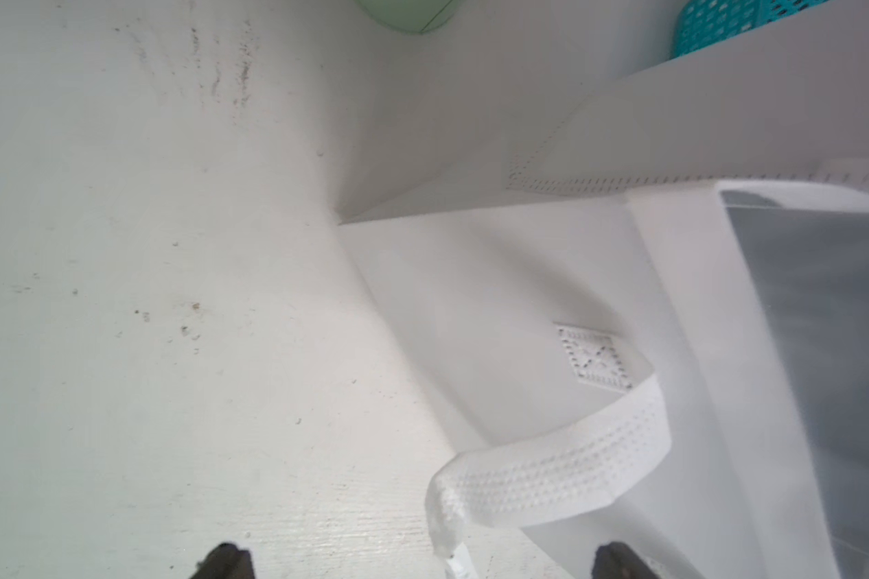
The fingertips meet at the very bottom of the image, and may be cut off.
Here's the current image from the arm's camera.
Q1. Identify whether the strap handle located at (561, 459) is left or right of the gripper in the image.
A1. right

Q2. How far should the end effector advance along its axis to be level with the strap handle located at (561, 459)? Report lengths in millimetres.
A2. 29

